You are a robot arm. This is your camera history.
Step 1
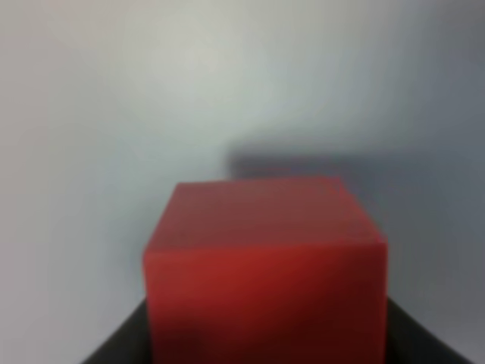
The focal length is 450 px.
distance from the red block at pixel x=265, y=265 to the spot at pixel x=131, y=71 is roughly 8.2cm
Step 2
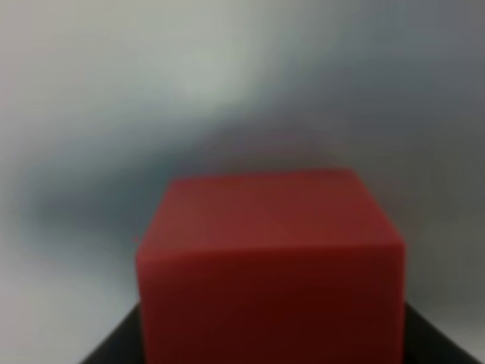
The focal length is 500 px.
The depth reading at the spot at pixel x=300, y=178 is 12.1cm.
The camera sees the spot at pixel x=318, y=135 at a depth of 12.3cm.
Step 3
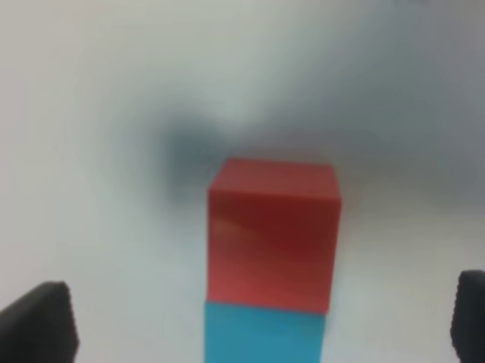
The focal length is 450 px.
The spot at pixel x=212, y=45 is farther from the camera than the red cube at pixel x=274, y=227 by 2.6cm.
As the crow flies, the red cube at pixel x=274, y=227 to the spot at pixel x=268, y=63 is 6.4cm.
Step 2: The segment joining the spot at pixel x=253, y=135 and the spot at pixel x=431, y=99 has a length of 4.2cm.
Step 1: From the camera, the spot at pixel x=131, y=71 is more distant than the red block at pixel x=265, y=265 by 5.2cm.
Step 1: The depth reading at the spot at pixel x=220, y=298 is 9.0cm.
